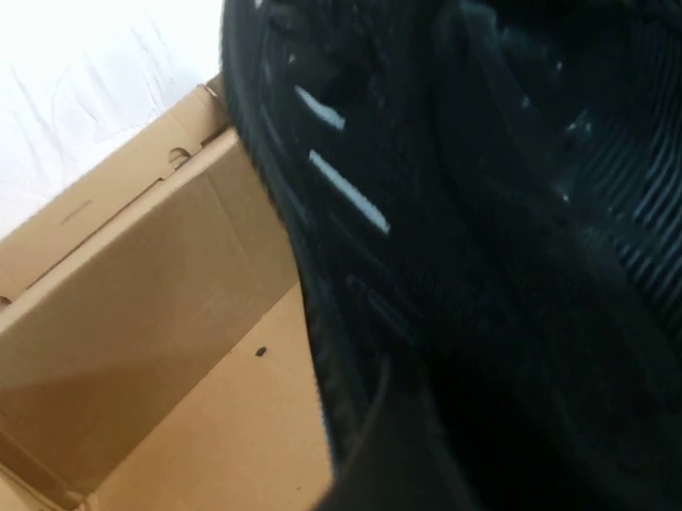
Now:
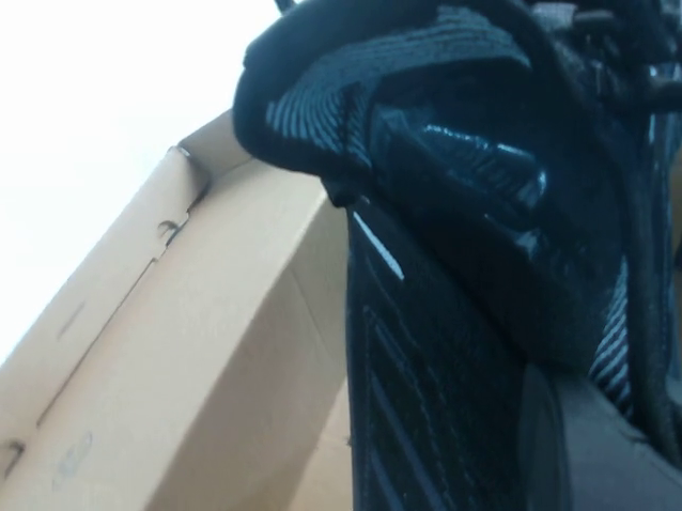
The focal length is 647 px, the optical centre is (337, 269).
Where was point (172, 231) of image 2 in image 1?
[184, 158]
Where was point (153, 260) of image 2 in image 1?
[160, 179]
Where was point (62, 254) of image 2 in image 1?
[79, 156]
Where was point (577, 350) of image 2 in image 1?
moved
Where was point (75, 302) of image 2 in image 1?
[82, 198]
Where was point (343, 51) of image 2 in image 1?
out of view
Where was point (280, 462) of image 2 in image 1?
[181, 348]
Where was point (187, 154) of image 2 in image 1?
[213, 93]
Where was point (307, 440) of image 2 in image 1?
[219, 342]
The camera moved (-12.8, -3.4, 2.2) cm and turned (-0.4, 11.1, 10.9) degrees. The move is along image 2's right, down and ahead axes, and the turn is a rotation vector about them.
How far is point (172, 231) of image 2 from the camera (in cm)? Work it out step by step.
Same point in image 1: (184, 158)
Lens distortion: small
Without the rotation = (184, 158) rotated by (0.4, -11.1, -10.9) degrees = (23, 191)
Shift in x = 23 - 172 = -149 px
Pixels from centre = 23 - 337 = -314 px
Depth = (focal length * move right - pixels from centre * move ahead) / shift = (647 * (-12.8) - (-314) * 2.2) / (-149) = (-8281.6 - (-690.8)) / (-149) = -7590.8 / (-149) = 50.9 cm
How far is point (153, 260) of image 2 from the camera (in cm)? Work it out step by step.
Same point in image 1: (160, 179)
Lens distortion: small
Without the rotation = (160, 179) rotated by (0.4, -11.1, -10.9) degrees = (0, 218)
Shift in x = 0 - 153 = -153 px
Pixels from centre = 0 - 337 = -337 px
Depth = (focal length * move right - pixels from centre * move ahead) / shift = (647 * (-12.8) - (-337) * 2.2) / (-153) = (-8281.6 - (-741.4)) / (-153) = -7540.2 / (-153) = 49.3 cm
